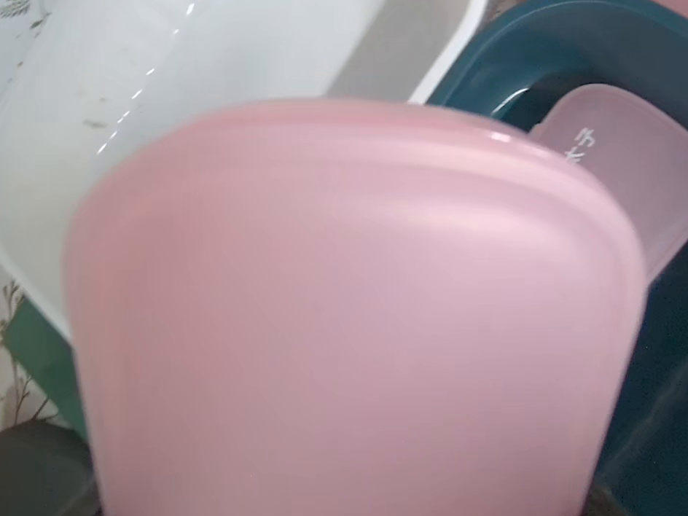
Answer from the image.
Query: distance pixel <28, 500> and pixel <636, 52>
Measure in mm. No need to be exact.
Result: About 366 millimeters, straight-line.
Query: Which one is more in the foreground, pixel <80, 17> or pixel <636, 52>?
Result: Pretty sure it's pixel <636, 52>.
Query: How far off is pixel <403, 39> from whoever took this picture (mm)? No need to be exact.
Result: I'd estimate 236 millimeters.
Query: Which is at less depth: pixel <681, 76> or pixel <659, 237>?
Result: That would be pixel <681, 76>.
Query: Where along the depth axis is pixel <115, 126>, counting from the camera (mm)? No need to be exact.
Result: That's 265 millimeters.
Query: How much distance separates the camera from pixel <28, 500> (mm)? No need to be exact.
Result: It's roughly 292 millimeters from the lens.
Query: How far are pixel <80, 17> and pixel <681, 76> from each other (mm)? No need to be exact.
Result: The distance is about 248 millimeters.
